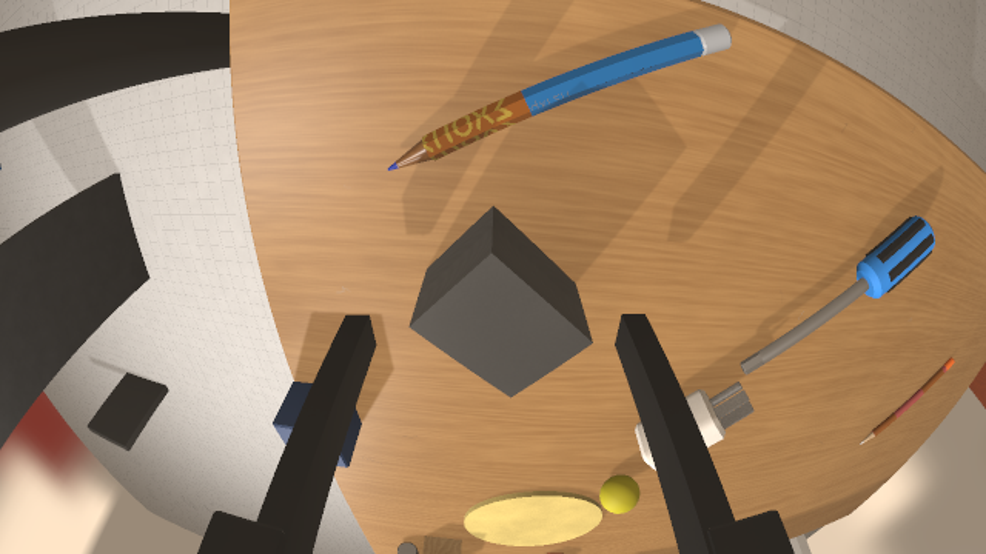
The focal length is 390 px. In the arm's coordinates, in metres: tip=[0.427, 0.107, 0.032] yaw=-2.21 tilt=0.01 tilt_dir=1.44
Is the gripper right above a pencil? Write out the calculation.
Pencil: at (566, 91)
Where the gripper would land: (496, 296)
Gap right in the image: about 0.020 m
Gap up in the image: about 0.075 m
Image right, in the arm's axes = (cos(yaw), sin(yaw)) = (cos(-2.21), sin(-2.21)) = (-0.597, -0.803)
Image up, in the arm's axes = (-sin(yaw), cos(yaw)) = (0.803, -0.597)
Move = gap right * image right + gap up * image up = 0.020 * (-0.597, -0.803) + 0.075 * (0.803, -0.597) = (0.048, -0.061) m
Target = tip + move = (0.427, 0.107) + (0.048, -0.061) = (0.475, 0.046) m
Length of the move = sqrt(0.048^2 + (-0.061)^2) = 0.078 m
Lined up (within 0.02 m)? 0.078 >= 0.02, so no
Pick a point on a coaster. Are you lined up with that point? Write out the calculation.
Coaster: at (533, 517)
Where the gripper would land: (496, 296)
Gap right in the image: about 0.027 m
Gap up in the image: about -0.191 m
Image right, in the arm's axes = (cos(yaw), sin(yaw)) = (cos(-2.21), sin(-2.21)) = (-0.597, -0.803)
Image up, in the arm's axes = (-sin(yaw), cos(yaw)) = (0.803, -0.597)
Move = gap right * image right + gap up * image up = 0.027 * (-0.597, -0.803) + (-0.191) * (0.803, -0.597) = (-0.169, 0.092) m
Target = tip + move = (0.427, 0.107) + (-0.169, 0.092) = (0.258, 0.199) m
Length of the move = sqrt((-0.169)^2 + 0.092^2) = 0.192 m
Lined up (within 0.02 m)? 0.192 >= 0.02, so no
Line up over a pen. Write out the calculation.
Pen: at (908, 402)
Where the gripper would land: (496, 296)
Gap right in the image: about 0.391 m
Gap up in the image: about -0.128 m
Image right, in the arm's axes = (cos(yaw), sin(yaw)) = (cos(-2.21), sin(-2.21)) = (-0.597, -0.803)
Image up, in the arm's axes = (-sin(yaw), cos(yaw)) = (0.803, -0.597)
Move = gap right * image right + gap up * image up = 0.391 * (-0.597, -0.803) + (-0.128) * (0.803, -0.597) = (-0.336, -0.238) m
Target = tip + move = (0.427, 0.107) + (-0.336, -0.238) = (0.091, -0.131) m
Length of the move = sqrt((-0.336)^2 + (-0.238)^2) = 0.412 m
Lined up to begin with (within 0.02 m)? 0.412 >= 0.02, so no
